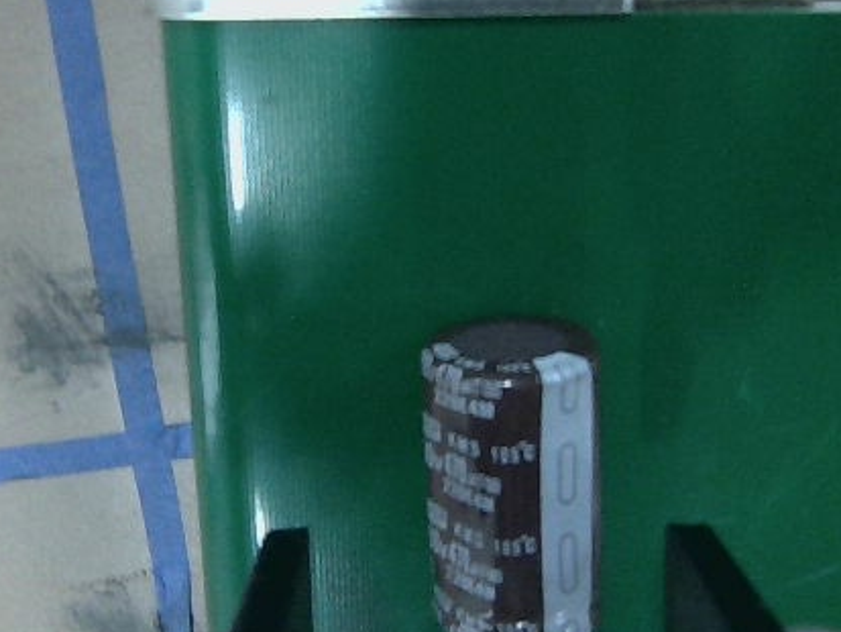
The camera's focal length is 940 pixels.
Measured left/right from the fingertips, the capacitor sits 0.005 m right.
